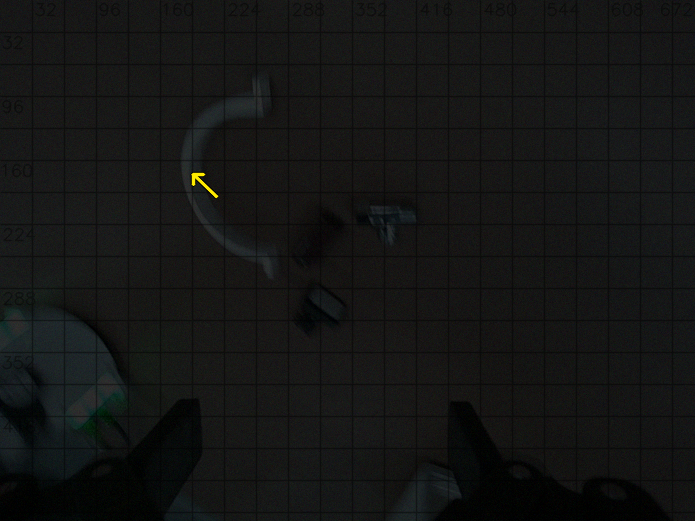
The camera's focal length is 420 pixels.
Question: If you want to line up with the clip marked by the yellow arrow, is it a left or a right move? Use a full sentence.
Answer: With respect to the fingers, the clip marked by the yellow arrow is located on the left.

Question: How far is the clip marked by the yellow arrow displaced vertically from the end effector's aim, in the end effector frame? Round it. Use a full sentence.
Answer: The up/down offset of the clip marked by the yellow arrow from the tool axis, in the end effector's frame, is 13 cm up.

